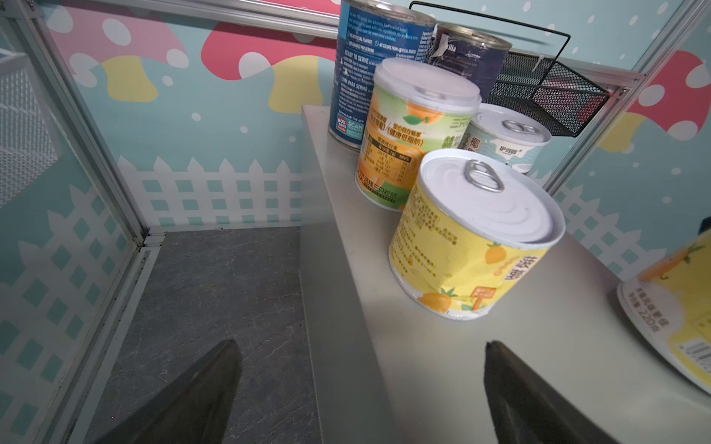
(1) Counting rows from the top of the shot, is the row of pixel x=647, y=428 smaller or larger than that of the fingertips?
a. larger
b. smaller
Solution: a
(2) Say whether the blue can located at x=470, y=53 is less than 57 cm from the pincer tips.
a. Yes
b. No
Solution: a
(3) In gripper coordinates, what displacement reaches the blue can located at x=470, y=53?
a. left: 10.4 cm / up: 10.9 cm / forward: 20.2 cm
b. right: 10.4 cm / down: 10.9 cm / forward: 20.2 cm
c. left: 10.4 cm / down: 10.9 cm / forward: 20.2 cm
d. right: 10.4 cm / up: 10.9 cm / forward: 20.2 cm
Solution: d
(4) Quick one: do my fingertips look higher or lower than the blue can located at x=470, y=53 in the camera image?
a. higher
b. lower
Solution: b
